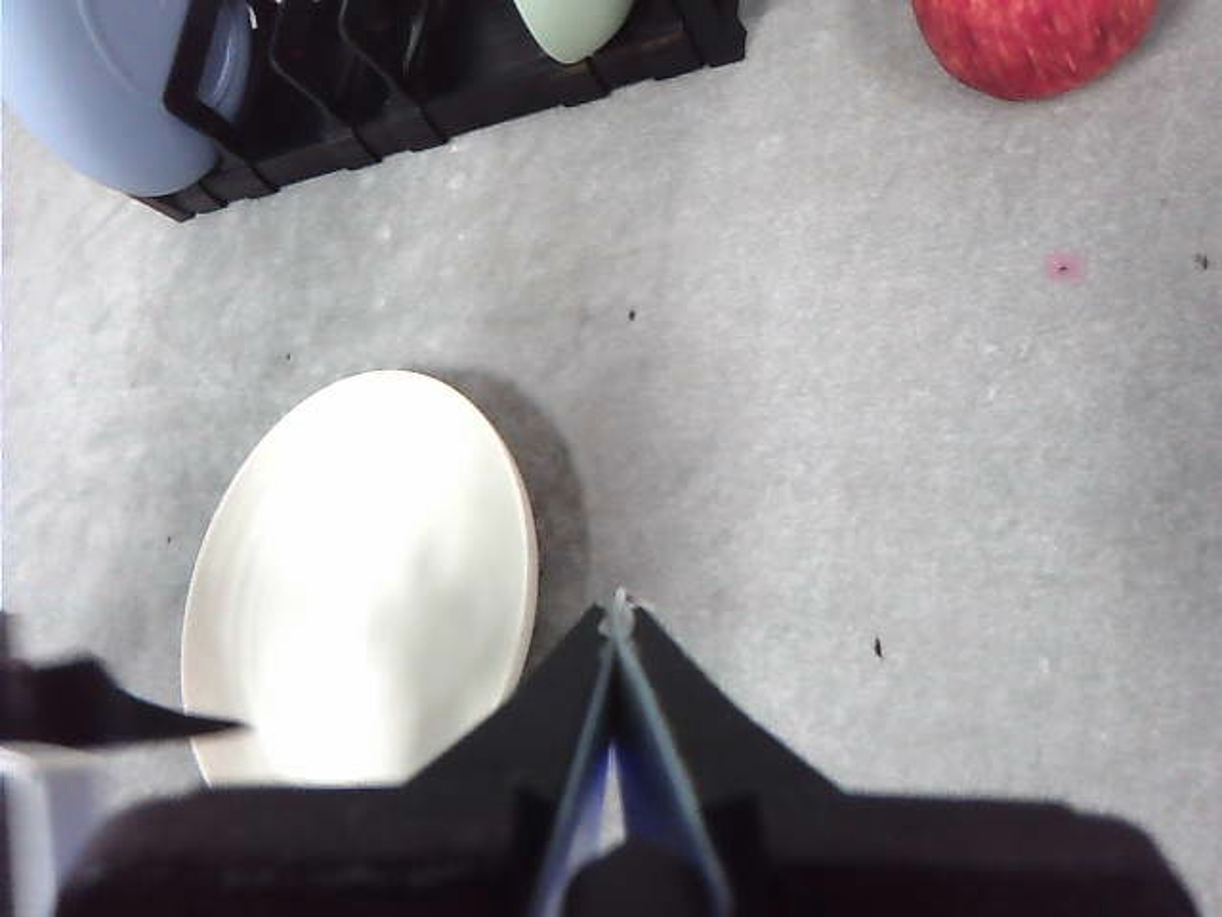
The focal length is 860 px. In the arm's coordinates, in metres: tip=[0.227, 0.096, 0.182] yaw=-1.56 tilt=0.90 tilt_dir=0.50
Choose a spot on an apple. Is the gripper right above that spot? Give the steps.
Apple: at (1033, 39)
Going straight down, the gripper lands at: (915, 745)
Error right in the image ≈ 0.070 m
Error up in the image ≈ 0.192 m
Image right, in the arm's axes = (cos(yaw), sin(yaw)) = (cos(-1.56), sin(-1.56)) = (0.011, -1.000)
Image up, in the arm's axes = (-sin(yaw), cos(yaw)) = (1.000, 0.011)
Move = error right · image right + error up · image up = 0.070 · (0.011, -1.000) + 0.192 · (1.000, 0.011) = (0.193, -0.068) m
New position = tip + move = (0.227, 0.096) + (0.193, -0.068) = (0.420, 0.028) m
Length of the move = √(0.193² + (-0.068)²) = 0.205 m
Lined up (within 0.02 m)? 0.205 ≥ 0.02, so no
